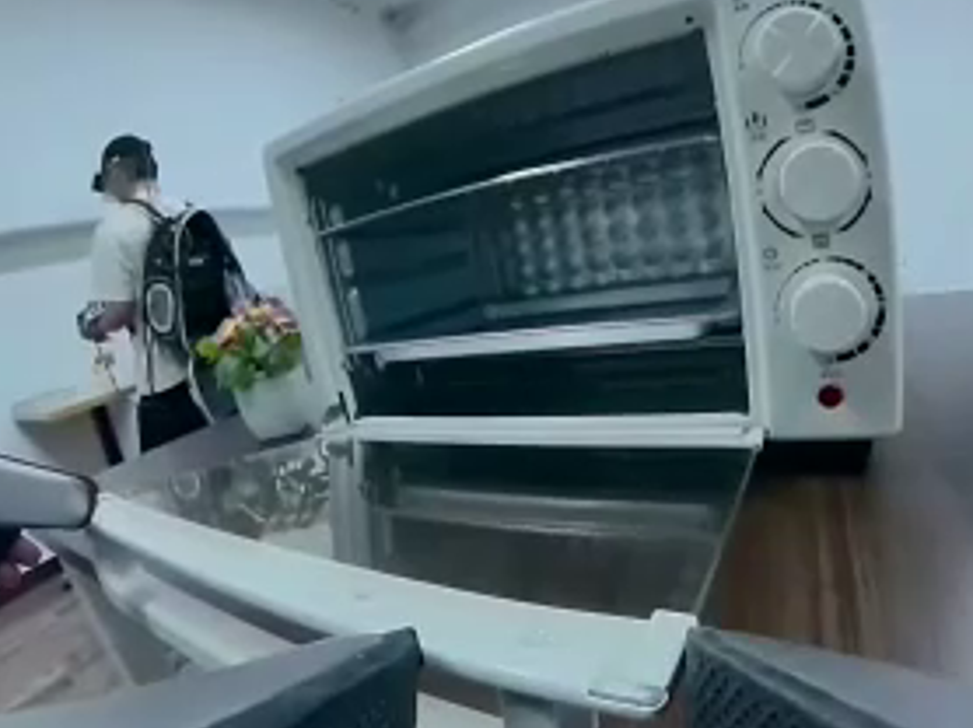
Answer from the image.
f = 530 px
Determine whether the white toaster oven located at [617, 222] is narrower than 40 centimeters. Yes.
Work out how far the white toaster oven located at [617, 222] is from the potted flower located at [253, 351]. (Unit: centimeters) 39.3
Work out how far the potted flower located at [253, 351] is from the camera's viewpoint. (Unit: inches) 19.5
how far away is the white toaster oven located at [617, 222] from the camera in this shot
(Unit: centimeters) 52.3
